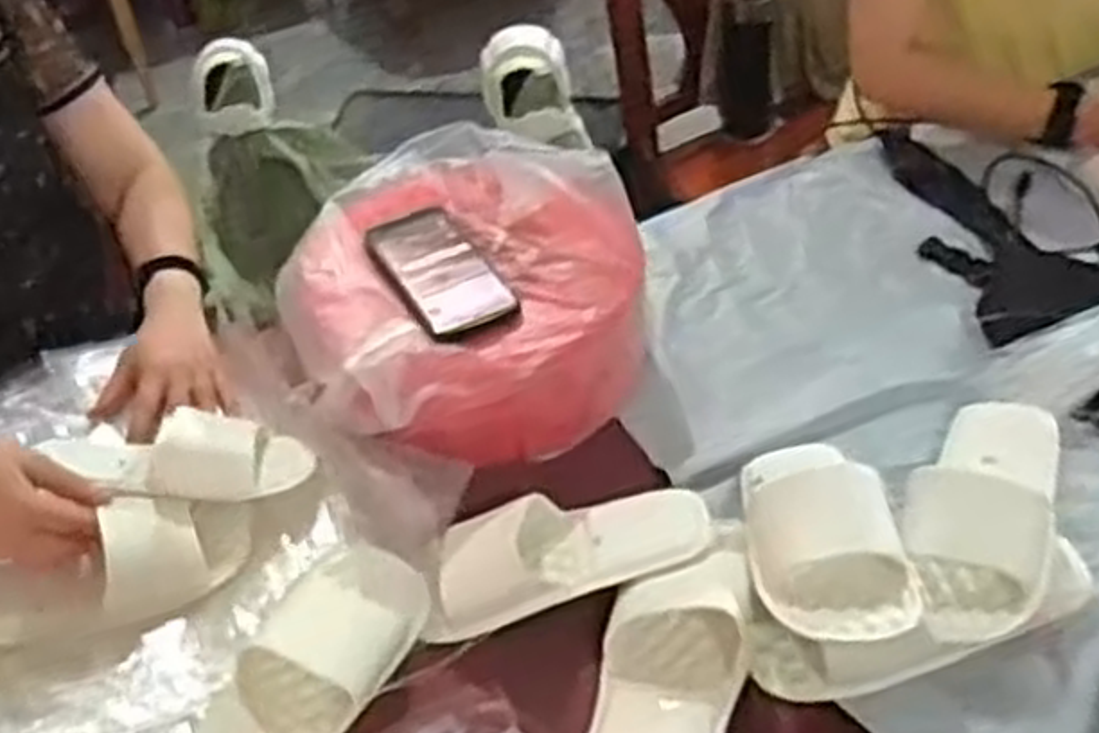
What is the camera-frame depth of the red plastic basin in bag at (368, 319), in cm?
108.3
